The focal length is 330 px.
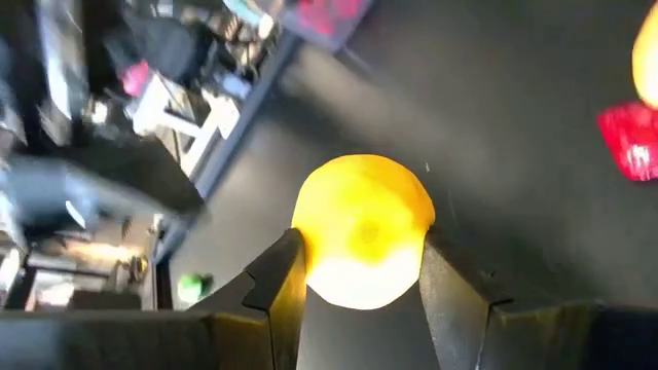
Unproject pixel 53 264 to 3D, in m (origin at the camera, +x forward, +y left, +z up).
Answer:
(3.477, 2.925, -0.810)

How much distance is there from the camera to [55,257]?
3.582 meters

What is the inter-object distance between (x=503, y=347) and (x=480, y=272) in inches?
0.67

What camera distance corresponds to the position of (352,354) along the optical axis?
0.252m

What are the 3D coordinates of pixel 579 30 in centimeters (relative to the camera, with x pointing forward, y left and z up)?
(20.0, -15.0, 9.5)

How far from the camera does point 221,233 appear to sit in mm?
475

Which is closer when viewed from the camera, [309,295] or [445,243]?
[445,243]

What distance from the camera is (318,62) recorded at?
16.32 inches

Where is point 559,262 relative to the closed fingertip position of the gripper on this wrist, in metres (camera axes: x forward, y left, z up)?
(0.063, -0.109, -0.020)

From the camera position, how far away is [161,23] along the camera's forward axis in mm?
415

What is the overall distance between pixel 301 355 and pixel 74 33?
0.273 meters

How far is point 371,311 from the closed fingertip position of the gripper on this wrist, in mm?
161

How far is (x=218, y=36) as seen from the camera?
1.526 feet

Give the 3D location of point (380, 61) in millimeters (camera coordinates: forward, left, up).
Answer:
(328, -49, 125)

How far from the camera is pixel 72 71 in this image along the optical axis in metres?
0.141

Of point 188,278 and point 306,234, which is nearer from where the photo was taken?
point 306,234

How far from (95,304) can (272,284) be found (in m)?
3.644

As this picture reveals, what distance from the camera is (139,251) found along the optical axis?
3617 mm

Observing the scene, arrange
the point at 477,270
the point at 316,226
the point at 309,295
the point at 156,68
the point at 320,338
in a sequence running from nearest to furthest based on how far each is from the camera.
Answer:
the point at 477,270 → the point at 316,226 → the point at 320,338 → the point at 309,295 → the point at 156,68

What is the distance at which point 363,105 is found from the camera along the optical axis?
329 mm

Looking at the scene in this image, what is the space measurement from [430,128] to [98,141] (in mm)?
216

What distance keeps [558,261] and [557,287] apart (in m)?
0.013

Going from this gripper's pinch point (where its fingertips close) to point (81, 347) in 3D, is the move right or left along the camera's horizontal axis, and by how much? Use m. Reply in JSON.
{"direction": "left", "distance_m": 0.036}

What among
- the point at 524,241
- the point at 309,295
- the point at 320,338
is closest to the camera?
the point at 524,241

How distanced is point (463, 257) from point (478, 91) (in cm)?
19.3

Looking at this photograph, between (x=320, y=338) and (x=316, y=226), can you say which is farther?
(x=320, y=338)

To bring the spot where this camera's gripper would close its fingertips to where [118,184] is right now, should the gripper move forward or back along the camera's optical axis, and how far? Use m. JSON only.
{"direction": "forward", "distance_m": 0.019}
